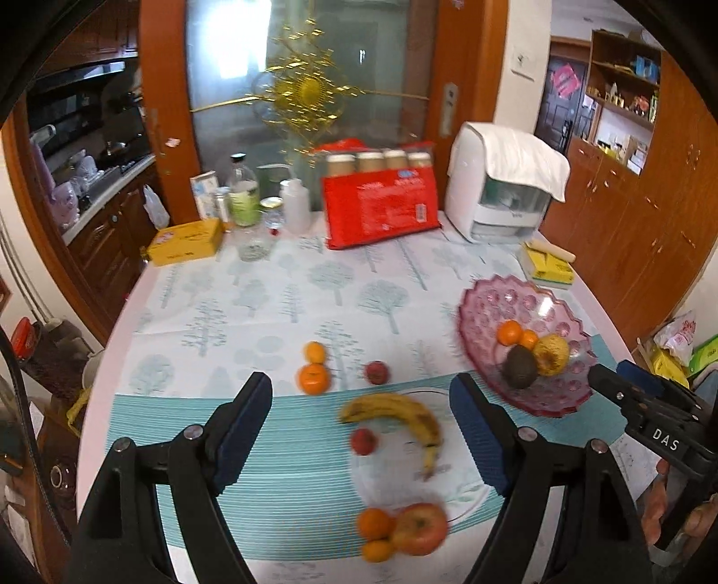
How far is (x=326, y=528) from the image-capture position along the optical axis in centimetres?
24.4

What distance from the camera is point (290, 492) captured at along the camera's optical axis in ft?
0.896

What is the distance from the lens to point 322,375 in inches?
14.02

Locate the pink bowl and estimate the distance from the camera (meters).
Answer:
(561,404), 0.294 meters

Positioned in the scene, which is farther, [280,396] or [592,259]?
[592,259]

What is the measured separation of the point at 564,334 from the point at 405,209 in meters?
0.427

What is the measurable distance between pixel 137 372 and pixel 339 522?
1.321 ft

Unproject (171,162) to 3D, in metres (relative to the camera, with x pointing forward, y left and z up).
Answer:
(0.534, 0.491, 0.373)

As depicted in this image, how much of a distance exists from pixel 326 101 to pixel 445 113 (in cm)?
30.6

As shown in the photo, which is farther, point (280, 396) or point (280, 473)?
point (280, 396)

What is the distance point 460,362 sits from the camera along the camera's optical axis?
1.360ft

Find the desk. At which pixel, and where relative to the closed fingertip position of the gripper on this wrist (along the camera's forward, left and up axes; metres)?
(287, 288), offset (0.380, 0.131, 0.066)

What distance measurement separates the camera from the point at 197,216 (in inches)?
26.15

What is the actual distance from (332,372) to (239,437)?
321 mm

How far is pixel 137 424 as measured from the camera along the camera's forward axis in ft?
0.971

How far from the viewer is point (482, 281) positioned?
1.462ft

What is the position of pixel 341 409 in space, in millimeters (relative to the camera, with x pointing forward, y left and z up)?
(357, 22, -142)

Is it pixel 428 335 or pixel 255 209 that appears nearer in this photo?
pixel 428 335

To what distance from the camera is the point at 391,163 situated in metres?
0.552
